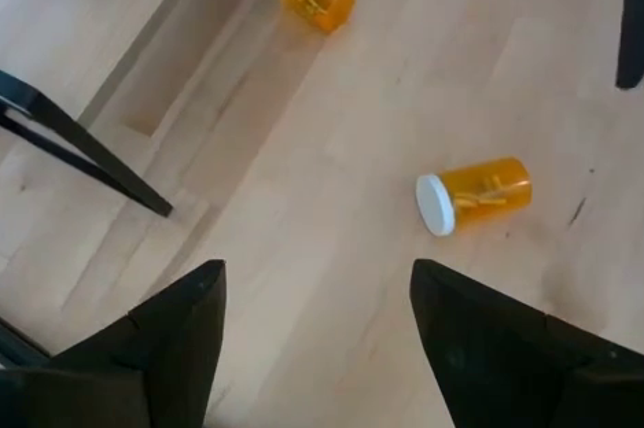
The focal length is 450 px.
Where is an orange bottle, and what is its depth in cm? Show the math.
Pixel: (466, 195)
Endpoints: (469, 167), (480, 219)
Span in pixels = sqrt((480 - 469)^2 + (219 - 167)^2) = 53 px
Physical span ≈ 3.7 cm
Distance = focal length * physical span / span in pixels = 450 * 3.7 / 53 = 31.4 cm
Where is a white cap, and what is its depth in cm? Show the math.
Pixel: (431, 195)
Endpoints: (425, 176), (445, 235)
Span in pixels = sqrt((445 - 425)^2 + (235 - 176)^2) = 62 px
Physical span ≈ 4.2 cm
Distance = focal length * physical span / span in pixels = 450 * 4.2 / 62 = 30.5 cm
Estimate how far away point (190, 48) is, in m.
0.408
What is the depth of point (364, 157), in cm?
35.9
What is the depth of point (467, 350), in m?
0.076
